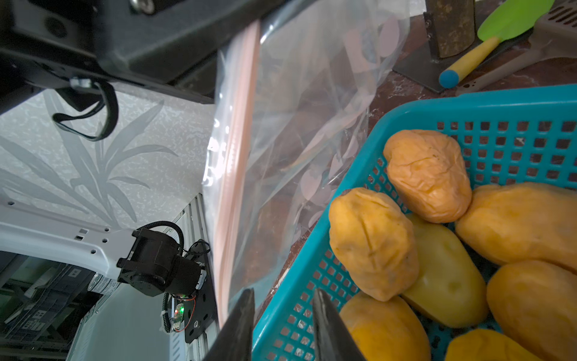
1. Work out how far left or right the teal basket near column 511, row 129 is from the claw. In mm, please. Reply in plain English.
The off-center distance of the teal basket near column 511, row 129 from the gripper centerline is 183 millimetres right.
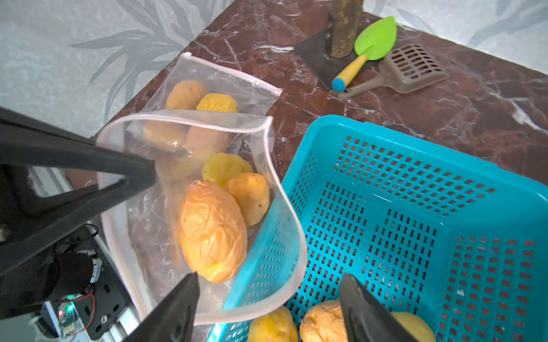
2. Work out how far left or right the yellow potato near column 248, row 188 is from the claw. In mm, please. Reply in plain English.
The off-center distance of the yellow potato near column 248, row 188 from the gripper centerline is 23 millimetres left.
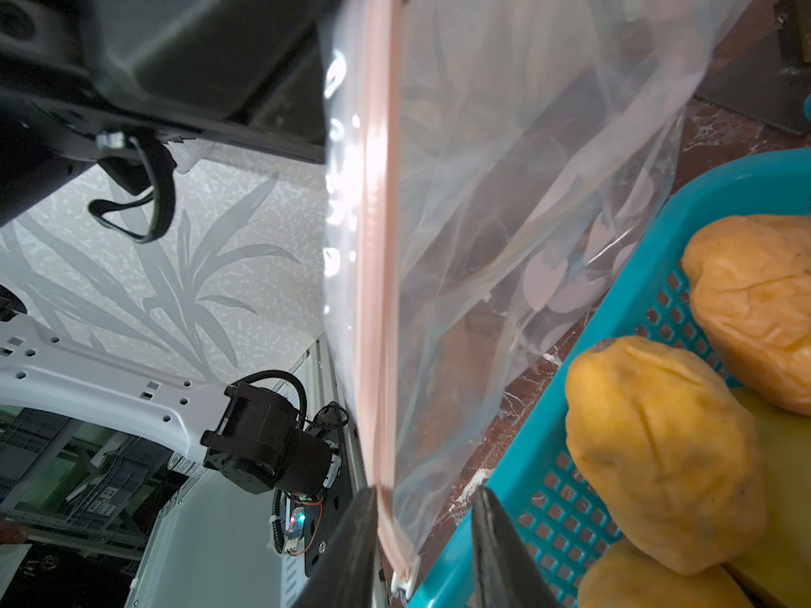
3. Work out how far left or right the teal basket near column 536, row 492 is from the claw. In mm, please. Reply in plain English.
The off-center distance of the teal basket near column 536, row 492 from the gripper centerline is 54 millimetres right.
